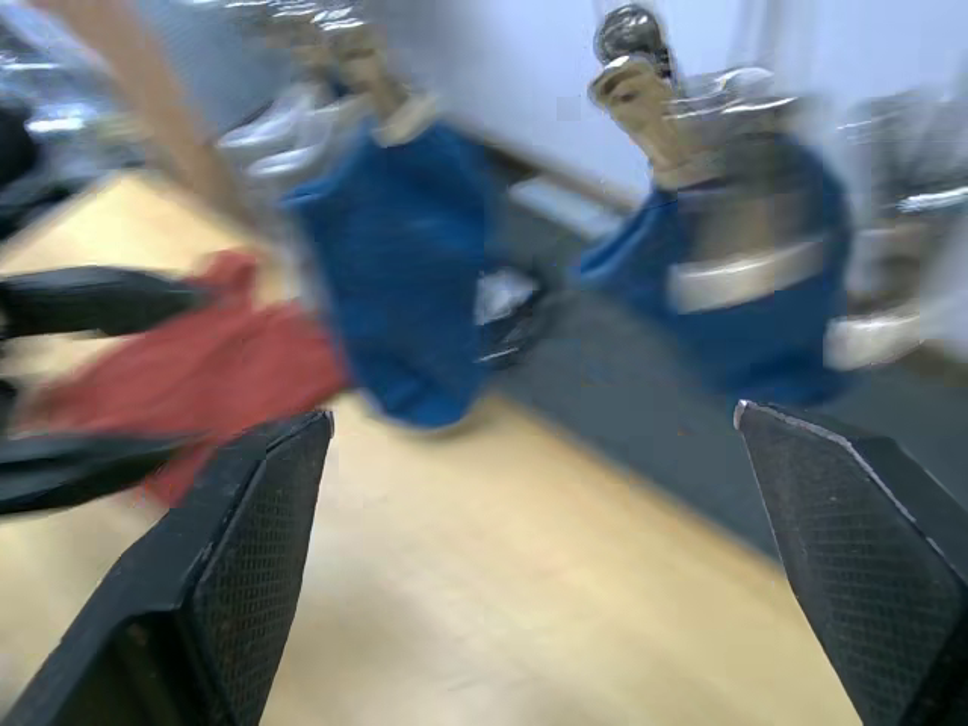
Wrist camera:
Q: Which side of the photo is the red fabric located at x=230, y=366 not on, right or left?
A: Right.
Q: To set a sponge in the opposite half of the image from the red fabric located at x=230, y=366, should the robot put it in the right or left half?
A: Right.
